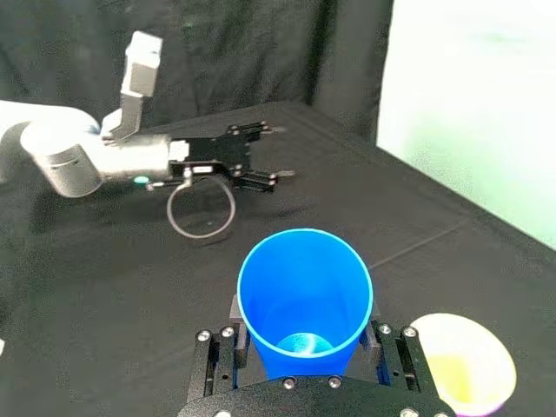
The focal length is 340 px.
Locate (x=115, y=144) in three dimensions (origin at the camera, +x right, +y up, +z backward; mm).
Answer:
(-187, 79, -385)

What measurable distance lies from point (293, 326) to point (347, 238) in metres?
0.252

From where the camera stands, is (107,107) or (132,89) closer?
(132,89)

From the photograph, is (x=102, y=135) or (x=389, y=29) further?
(x=389, y=29)

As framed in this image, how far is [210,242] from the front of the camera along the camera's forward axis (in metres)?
0.456

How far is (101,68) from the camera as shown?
2.287 feet

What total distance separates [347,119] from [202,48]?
0.400m

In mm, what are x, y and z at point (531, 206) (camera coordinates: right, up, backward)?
(506, 16, -686)

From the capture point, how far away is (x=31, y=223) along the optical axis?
50.6 centimetres

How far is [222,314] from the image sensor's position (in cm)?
36.3

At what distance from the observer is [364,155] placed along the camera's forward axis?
63.0 cm

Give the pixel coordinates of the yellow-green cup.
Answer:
(459, 363)

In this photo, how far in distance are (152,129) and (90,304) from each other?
0.501 meters

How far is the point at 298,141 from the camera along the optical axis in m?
0.691

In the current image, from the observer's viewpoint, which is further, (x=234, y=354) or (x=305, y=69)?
(x=305, y=69)

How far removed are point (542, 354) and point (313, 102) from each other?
0.766 m

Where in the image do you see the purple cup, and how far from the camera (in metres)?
(490, 405), 0.200 metres

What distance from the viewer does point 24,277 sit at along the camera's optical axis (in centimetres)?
41.8

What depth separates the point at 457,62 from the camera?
748mm
